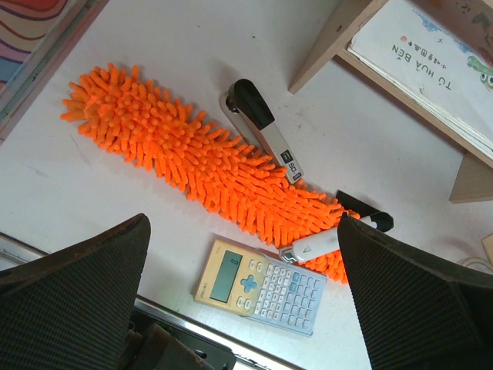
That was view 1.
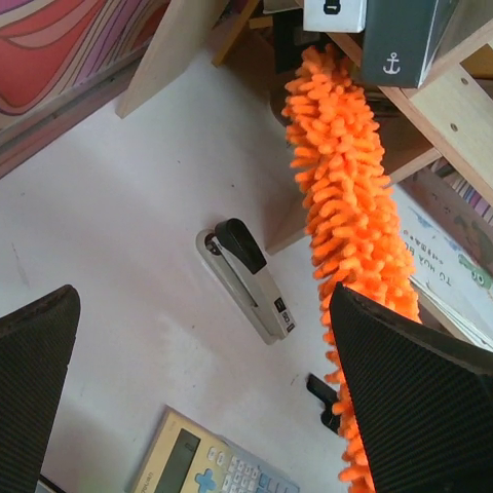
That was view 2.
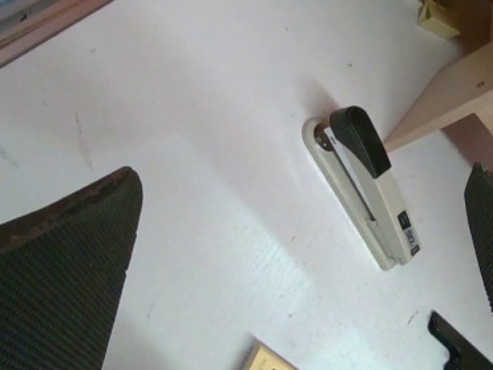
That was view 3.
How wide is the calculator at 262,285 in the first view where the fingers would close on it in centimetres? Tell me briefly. Just about 7.7 cm.
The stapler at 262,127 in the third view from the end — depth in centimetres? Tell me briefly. 36.5 cm.
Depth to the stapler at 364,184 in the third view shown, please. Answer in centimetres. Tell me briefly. Roughly 45.1 cm.
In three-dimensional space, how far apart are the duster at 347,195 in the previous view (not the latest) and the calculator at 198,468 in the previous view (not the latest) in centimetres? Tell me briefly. Best guess: 26.9 cm.
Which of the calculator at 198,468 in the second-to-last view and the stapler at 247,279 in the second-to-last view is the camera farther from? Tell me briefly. It would be the stapler.
